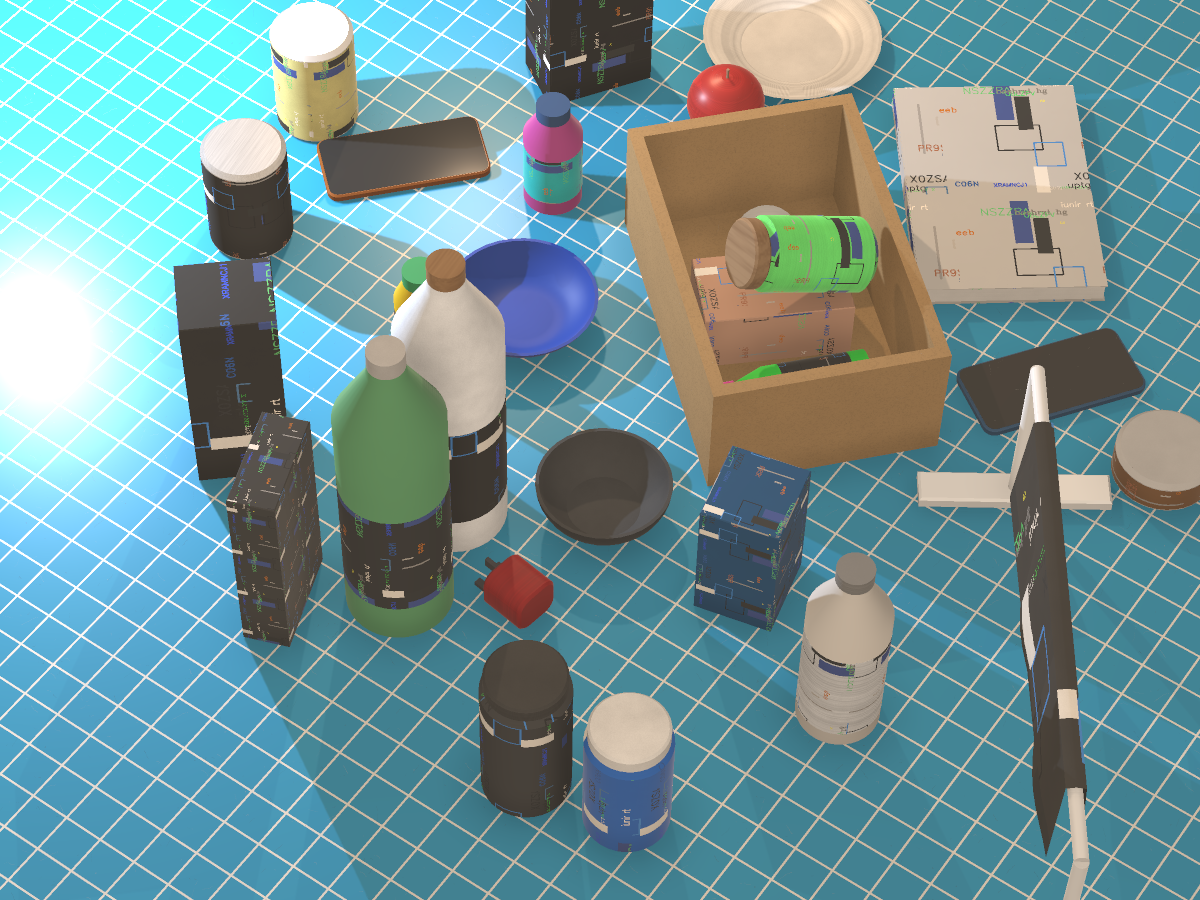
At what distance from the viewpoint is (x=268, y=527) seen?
2.450 meters

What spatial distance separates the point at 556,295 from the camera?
2.799 metres

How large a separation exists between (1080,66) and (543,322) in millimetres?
587

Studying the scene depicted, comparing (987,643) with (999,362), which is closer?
(987,643)

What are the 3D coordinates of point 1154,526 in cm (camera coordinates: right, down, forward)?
(45.9, 6.3, 266.3)

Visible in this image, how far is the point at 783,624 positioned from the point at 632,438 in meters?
0.205

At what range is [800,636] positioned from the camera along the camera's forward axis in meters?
2.592

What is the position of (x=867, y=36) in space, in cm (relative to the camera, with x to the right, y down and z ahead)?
(24.8, -38.3, 298.2)

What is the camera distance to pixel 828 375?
8.536 feet

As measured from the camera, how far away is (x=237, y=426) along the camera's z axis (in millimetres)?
2627

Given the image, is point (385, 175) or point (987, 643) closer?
point (987, 643)

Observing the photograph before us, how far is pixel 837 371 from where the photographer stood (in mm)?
2604

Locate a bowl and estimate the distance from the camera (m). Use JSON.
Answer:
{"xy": [604, 486], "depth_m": 2.675}

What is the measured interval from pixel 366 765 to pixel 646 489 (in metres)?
0.344

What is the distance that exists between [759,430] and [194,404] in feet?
1.509

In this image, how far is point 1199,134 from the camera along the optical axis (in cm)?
293.3

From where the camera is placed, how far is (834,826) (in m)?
2.485

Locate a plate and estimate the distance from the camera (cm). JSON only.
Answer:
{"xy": [795, 43], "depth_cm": 299.0}

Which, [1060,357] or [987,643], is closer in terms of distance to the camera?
[987,643]
